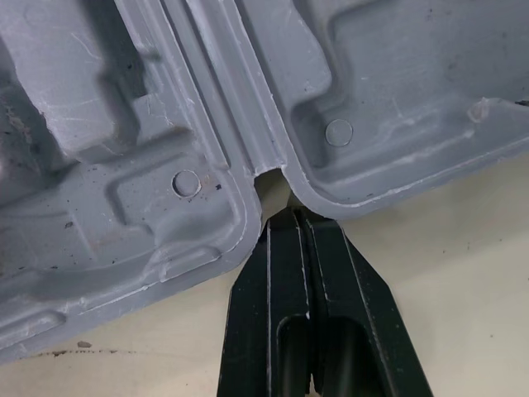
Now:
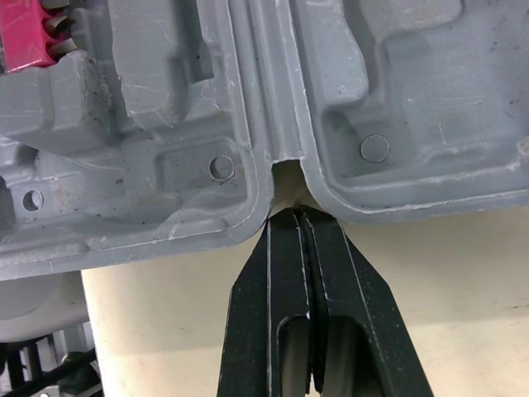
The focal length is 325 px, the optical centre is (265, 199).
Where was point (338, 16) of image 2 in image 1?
moved
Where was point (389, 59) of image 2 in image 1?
moved
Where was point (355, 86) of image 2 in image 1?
moved
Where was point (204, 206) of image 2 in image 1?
moved
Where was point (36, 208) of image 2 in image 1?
out of view
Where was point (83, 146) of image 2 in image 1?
moved
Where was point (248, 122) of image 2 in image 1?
moved
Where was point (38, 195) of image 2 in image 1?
out of view
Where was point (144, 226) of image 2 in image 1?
moved
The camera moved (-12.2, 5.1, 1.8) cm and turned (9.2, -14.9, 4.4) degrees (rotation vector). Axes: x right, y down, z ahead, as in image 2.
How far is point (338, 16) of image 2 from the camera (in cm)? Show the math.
In image 1: it moved, so can't triangulate
Estimated depth ≈ 8.1 cm
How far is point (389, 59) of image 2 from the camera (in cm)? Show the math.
In image 1: it moved, so can't triangulate
Estimated depth ≈ 9.3 cm
